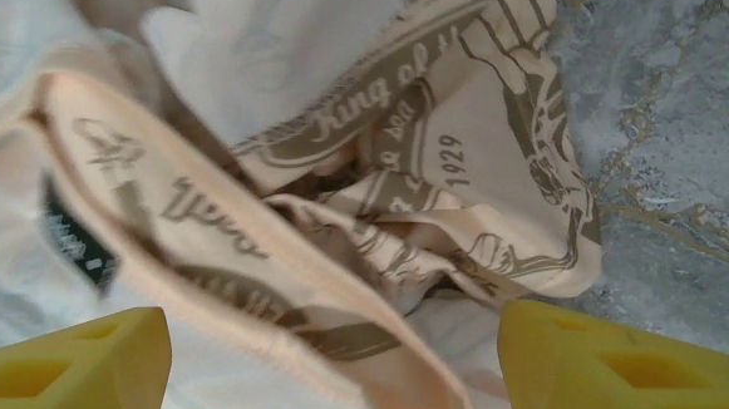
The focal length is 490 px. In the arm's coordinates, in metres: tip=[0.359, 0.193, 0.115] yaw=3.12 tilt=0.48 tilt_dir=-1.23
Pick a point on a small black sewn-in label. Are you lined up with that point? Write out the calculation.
Small black sewn-in label: pixel (69, 236)
Where the gripper would land: (365, 264)
Gap right in the picture ≈ -0.092 m
Gap up in the picture ≈ 0.008 m
Picture right, in the arm's axes = (cos(yaw), sin(yaw)) = (cos(3.12), sin(3.12)) = (-1.000, 0.022)
Picture up, in the arm's axes = (-sin(yaw), cos(yaw)) = (-0.022, -1.000)
Move = gap right * picture right + gap up * picture up = -0.092 * (-1.000, 0.022) + 0.008 * (-0.022, -1.000) = (0.092, -0.010) m
New position = tip + move = (0.359, 0.193) + (0.092, -0.010) = (0.451, 0.183) m
Length of the move = sqrt(0.092^2 + (-0.010)^2) = 0.093 m
Lined up (within 0.02 m)? 0.093 >= 0.02, so no
